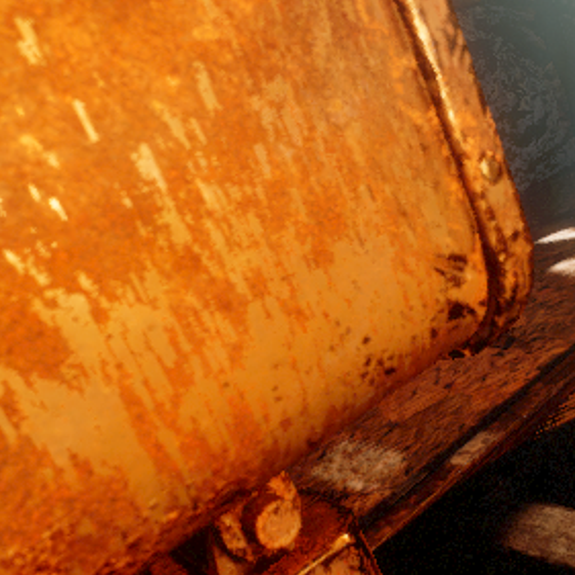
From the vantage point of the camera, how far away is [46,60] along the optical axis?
1.57 feet

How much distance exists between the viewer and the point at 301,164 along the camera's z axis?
1.83 ft

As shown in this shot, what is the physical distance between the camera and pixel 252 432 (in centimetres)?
54

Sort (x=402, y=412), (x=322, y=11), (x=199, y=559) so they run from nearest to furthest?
(x=322, y=11) < (x=199, y=559) < (x=402, y=412)

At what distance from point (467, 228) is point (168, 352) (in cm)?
32

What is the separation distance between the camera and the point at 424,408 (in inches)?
88.2

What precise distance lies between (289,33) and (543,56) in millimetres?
5092

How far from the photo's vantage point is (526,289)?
68cm

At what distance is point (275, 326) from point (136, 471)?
15cm

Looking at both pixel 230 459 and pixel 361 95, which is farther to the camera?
pixel 361 95

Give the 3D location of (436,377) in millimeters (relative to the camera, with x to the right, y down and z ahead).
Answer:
(565, 340, 2393)

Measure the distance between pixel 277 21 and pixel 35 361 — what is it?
0.32 m

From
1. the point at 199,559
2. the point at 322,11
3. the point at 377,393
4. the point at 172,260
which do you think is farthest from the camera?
the point at 199,559

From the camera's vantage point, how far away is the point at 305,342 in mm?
558

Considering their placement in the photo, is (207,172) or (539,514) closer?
(207,172)

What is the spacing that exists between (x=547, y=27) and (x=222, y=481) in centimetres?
503

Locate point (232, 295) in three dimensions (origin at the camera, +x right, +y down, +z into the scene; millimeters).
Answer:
(-38, 7, 527)

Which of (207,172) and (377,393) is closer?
(207,172)

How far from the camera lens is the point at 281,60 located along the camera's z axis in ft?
1.82

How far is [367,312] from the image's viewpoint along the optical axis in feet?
1.93

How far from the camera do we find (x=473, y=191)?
63cm

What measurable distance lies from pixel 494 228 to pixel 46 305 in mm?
401

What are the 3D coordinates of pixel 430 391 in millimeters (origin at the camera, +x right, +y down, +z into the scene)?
(528, 383, 2331)
